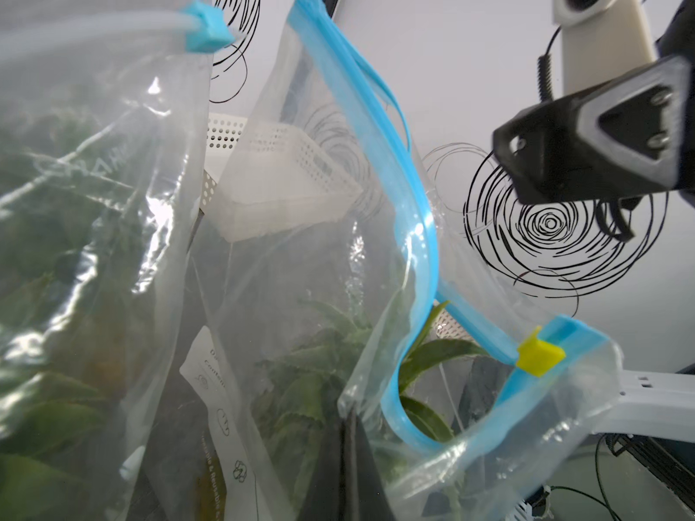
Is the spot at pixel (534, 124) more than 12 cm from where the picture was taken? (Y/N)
Y.

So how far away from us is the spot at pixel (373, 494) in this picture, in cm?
Roughly 6.2 cm.

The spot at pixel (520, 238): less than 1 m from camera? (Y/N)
Y.

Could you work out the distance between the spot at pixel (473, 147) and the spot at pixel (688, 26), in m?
roughly 0.470 m

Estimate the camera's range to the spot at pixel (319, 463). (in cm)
I'd say 7.1 cm.

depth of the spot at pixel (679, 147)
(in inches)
Around 6.4 in.

